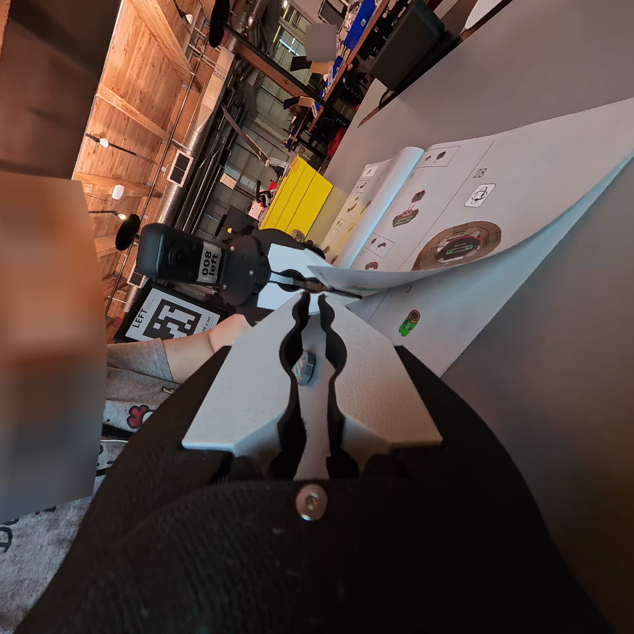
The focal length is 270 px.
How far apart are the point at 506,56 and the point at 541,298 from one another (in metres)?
0.234

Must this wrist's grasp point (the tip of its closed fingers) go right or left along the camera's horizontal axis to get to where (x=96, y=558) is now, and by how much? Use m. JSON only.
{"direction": "left", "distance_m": 0.037}

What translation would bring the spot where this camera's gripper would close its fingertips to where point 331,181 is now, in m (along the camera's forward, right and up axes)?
(0.524, 0.038, 0.333)

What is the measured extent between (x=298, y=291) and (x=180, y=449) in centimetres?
17.4

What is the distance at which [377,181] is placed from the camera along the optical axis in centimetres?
36.2

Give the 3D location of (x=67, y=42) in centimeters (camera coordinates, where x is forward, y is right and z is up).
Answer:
(221.0, -207.0, 228.1)

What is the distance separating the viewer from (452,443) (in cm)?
6.4

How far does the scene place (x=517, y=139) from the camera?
0.543ft

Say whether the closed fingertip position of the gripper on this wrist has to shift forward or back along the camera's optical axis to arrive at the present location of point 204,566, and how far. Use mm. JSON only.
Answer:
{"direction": "back", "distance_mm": 111}

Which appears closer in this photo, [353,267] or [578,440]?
[578,440]

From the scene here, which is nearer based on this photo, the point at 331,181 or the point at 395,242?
the point at 395,242

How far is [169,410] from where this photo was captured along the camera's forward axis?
0.072 m

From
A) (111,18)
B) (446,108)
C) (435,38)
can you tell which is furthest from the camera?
(111,18)

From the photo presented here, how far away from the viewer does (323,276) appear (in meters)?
0.197

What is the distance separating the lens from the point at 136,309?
0.945m

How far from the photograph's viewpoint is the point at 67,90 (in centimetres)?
232.9

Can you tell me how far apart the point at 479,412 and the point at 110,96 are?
519.4cm

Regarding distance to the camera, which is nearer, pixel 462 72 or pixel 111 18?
pixel 462 72

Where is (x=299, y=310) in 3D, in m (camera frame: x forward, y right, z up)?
(0.120, -0.008, 0.003)

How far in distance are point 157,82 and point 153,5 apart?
1.727 metres

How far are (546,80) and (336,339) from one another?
0.216m

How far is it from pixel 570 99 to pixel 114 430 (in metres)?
0.517

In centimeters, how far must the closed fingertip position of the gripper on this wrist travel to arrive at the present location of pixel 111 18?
332.3

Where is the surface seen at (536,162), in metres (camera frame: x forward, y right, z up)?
(0.146, 0.121, 0.085)

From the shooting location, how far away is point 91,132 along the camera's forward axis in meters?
3.900

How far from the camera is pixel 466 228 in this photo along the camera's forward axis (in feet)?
0.566

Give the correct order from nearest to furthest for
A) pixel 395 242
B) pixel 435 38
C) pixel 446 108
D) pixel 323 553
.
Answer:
pixel 323 553, pixel 395 242, pixel 446 108, pixel 435 38
